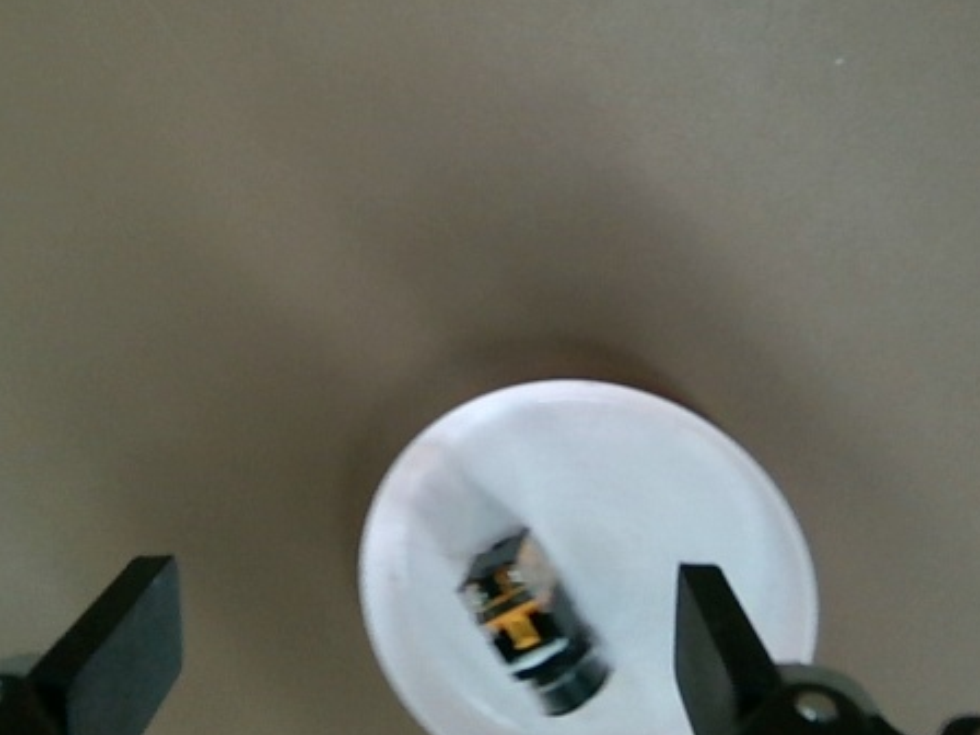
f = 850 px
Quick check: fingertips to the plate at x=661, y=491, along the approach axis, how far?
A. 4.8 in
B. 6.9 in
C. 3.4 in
B
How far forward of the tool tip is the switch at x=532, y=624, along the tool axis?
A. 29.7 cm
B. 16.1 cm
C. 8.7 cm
B
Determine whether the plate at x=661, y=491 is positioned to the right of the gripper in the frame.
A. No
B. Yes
B
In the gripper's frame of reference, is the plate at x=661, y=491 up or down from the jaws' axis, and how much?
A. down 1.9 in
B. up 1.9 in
A
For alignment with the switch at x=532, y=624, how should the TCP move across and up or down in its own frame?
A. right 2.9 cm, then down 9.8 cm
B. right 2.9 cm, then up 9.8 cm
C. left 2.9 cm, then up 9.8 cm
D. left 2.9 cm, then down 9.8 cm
A
